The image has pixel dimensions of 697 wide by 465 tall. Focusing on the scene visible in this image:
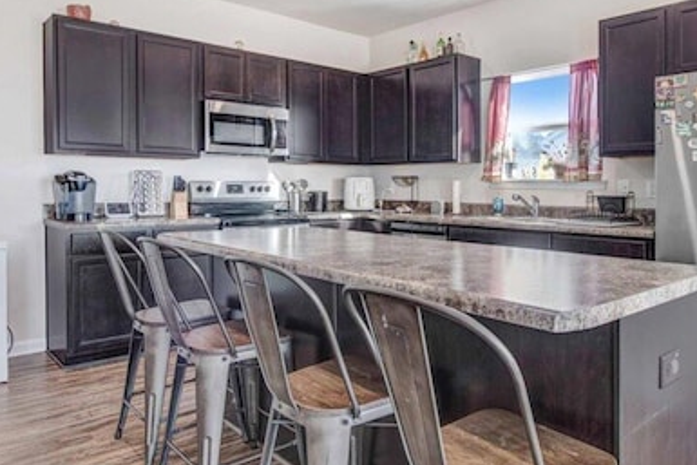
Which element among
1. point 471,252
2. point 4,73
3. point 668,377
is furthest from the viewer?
point 4,73

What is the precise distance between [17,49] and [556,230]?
3.88 meters

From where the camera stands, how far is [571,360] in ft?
4.39

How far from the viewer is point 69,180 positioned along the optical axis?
13.1 ft

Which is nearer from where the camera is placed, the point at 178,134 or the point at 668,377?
the point at 668,377

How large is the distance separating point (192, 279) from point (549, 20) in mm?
3376

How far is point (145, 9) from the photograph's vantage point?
4603 mm

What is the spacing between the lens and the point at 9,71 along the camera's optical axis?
4.08 meters

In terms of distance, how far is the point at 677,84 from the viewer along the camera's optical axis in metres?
2.88

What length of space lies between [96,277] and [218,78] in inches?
72.2

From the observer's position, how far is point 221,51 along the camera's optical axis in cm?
469

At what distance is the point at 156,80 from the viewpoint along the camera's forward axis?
14.3 feet

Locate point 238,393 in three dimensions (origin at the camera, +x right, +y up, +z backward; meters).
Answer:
(-0.50, -0.74, -2.73)

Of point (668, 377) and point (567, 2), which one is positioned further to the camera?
point (567, 2)

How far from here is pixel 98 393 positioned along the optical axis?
341 cm

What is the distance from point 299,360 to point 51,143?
2.78 m

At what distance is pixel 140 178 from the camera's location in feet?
15.0

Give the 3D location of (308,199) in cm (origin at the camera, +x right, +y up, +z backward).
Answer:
(-37, 33, -554)

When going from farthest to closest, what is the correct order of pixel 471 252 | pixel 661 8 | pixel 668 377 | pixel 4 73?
pixel 4 73
pixel 661 8
pixel 471 252
pixel 668 377

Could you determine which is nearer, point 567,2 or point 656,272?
point 656,272

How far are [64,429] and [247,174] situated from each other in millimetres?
2735

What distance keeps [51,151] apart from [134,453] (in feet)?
7.80

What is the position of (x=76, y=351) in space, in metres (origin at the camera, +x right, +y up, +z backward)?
(-1.73, -0.76, -3.88)
